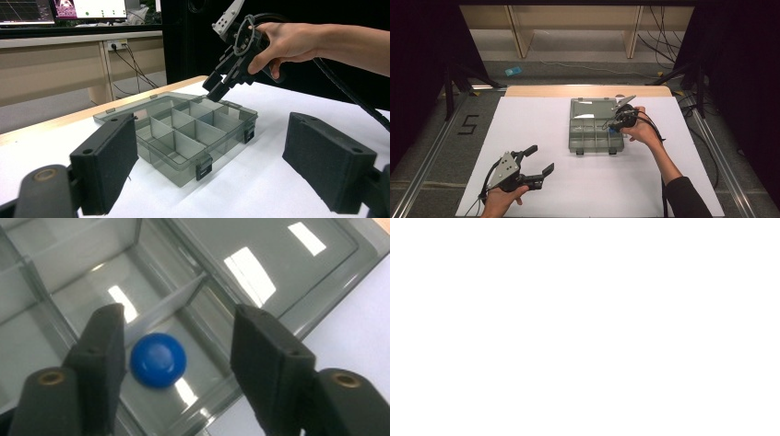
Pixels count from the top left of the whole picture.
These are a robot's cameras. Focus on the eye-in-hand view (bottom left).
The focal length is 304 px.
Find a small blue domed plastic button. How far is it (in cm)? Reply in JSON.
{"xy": [159, 362], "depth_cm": 15.2}
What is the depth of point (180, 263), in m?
0.180
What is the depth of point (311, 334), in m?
0.180
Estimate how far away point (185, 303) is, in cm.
16.4
